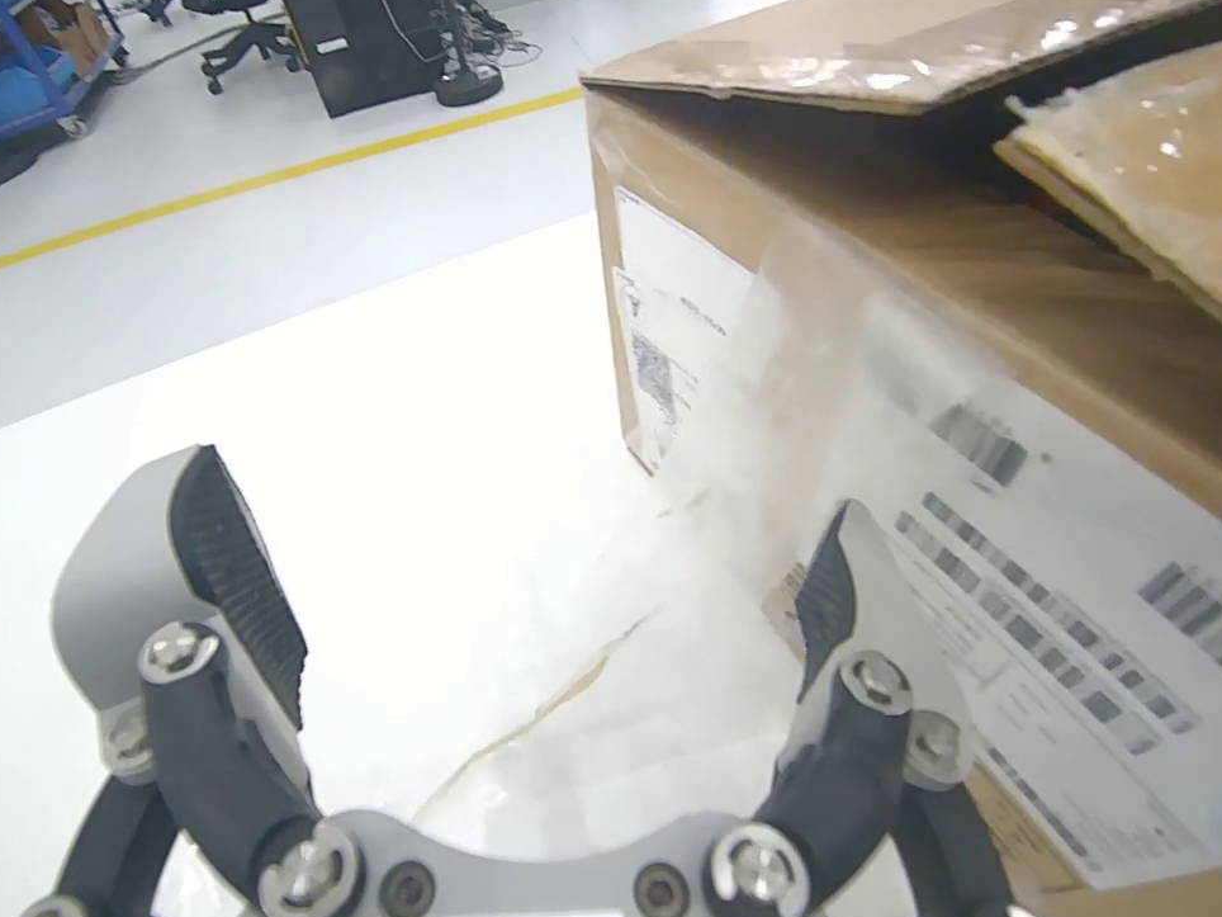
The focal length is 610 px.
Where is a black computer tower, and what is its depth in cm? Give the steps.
Location: (368, 26)
Endpoints: (302, 50), (438, 11)
Apparent span = sqrt((438 - 302)^2 + (50 - 11)^2) = 141 px
True span ≈ 51.5 cm
Depth = focal length * true span / apparent span = 610 * 51.5 / 141 = 222.8 cm
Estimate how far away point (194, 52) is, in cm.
322.9
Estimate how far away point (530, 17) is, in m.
2.667
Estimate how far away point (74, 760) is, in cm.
25.1
